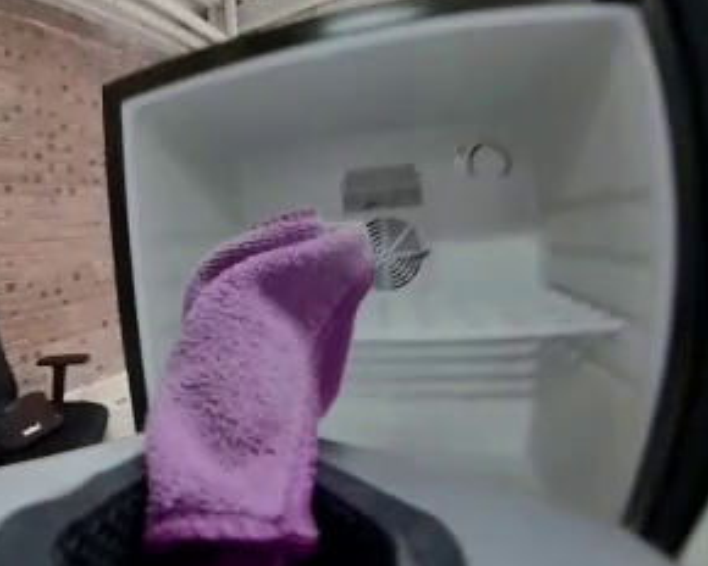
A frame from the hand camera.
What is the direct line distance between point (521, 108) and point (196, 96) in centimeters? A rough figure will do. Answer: 31 cm
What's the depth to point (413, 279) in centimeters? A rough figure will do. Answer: 41 cm
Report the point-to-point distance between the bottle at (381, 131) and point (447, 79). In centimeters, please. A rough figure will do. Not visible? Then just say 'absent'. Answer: absent
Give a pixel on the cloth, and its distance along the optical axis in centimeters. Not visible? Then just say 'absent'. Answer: (260, 347), 9 cm
